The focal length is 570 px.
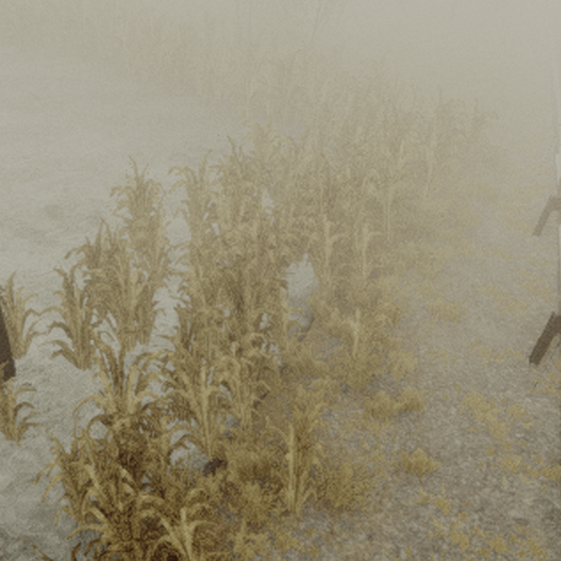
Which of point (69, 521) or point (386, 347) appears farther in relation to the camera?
point (386, 347)

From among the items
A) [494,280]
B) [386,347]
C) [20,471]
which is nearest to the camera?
[20,471]

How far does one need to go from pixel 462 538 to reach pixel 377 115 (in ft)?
35.1

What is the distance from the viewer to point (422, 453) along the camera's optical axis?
625cm

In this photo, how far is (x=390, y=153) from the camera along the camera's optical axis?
38.5 feet

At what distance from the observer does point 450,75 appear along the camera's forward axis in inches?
958

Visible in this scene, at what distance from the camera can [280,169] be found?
11.1 m

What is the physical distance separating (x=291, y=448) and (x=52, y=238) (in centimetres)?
723

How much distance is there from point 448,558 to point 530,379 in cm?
362

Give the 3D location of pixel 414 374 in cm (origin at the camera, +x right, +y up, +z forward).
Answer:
(190, -137, 791)

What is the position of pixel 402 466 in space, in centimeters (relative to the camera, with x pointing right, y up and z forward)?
(143, -220, 639)

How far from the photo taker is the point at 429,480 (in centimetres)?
625

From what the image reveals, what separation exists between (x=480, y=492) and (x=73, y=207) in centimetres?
918

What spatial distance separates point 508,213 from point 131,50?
42.2 ft

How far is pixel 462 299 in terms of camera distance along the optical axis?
32.4 ft

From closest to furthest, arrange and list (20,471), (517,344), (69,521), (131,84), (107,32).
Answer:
1. (69,521)
2. (20,471)
3. (517,344)
4. (131,84)
5. (107,32)

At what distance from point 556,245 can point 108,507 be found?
432 inches

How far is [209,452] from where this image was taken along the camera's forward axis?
628 centimetres

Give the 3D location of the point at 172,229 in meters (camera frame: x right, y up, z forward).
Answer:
(-2.11, 0.91, 11.32)

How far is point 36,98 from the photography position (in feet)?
55.2

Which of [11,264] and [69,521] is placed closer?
[69,521]

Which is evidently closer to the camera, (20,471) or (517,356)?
(20,471)
